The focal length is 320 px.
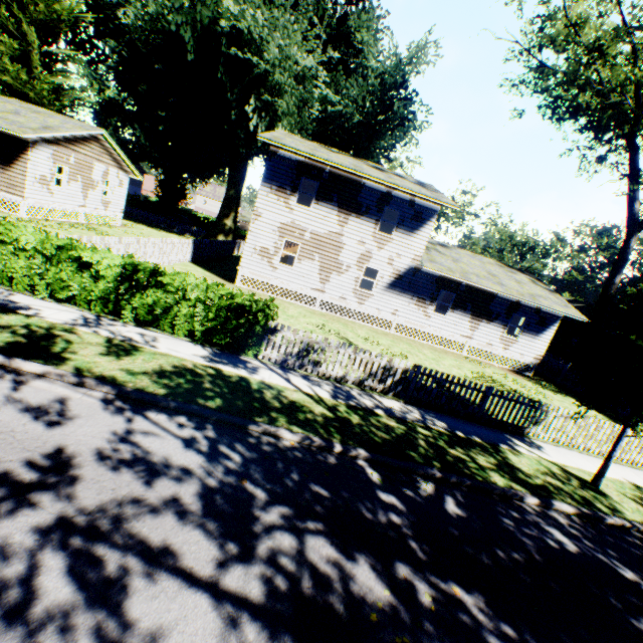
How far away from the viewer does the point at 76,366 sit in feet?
21.1

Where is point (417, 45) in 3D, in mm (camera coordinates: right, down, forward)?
(10557, -30345, 35375)

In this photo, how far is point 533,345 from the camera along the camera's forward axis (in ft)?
68.5

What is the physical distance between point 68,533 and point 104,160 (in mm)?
28851

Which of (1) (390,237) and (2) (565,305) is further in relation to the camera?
(2) (565,305)

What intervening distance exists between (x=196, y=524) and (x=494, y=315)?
2073 cm

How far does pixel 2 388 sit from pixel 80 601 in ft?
13.6

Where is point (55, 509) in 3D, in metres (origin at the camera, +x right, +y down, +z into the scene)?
(-3.11, 2.21, 3.76)

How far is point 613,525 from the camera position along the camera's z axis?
284 inches

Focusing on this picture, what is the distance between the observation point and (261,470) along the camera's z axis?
543 cm

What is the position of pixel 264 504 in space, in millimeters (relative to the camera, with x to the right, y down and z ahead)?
(-842, 2720, 4770)

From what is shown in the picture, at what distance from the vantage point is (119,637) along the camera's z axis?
2881 mm

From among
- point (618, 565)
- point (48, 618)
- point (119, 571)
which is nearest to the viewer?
point (48, 618)

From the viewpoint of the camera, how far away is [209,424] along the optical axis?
6172 millimetres

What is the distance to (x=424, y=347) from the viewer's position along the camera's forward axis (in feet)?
64.6

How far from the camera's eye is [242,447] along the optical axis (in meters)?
5.84

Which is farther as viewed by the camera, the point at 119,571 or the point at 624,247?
the point at 624,247

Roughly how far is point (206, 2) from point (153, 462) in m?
31.7

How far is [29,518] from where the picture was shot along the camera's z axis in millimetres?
3584

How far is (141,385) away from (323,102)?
122 feet

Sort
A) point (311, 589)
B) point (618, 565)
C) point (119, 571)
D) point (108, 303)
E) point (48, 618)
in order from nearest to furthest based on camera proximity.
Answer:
1. point (48, 618)
2. point (119, 571)
3. point (311, 589)
4. point (618, 565)
5. point (108, 303)

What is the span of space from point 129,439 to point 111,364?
7.94 feet

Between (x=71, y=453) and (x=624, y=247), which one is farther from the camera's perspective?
(x=624, y=247)
